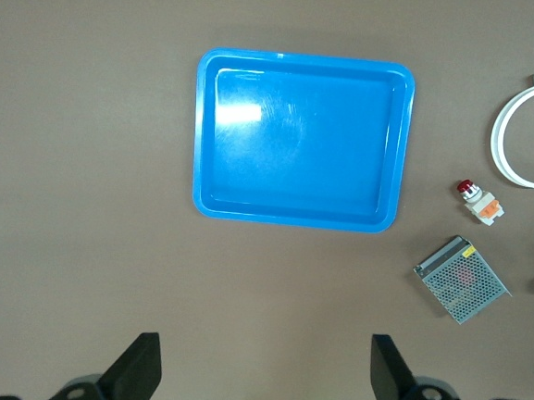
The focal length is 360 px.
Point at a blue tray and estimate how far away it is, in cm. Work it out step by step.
Pixel: (300, 133)
Edge pixels: (195, 130), (405, 149)
Size in the image = sqrt((405 - 195)^2 + (149 - 130)^2) = 211 px
True size ≈ 33.2 cm
Depth = focal length * true size / size in the image = 360 * 33.2 / 211 = 56.6 cm
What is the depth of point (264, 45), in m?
0.56
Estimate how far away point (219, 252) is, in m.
0.63
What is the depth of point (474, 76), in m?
0.56
